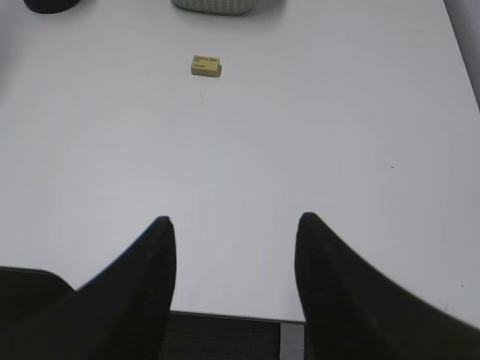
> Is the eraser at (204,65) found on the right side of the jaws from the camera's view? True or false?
False.
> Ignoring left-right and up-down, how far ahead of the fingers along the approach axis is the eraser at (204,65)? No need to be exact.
35 centimetres.
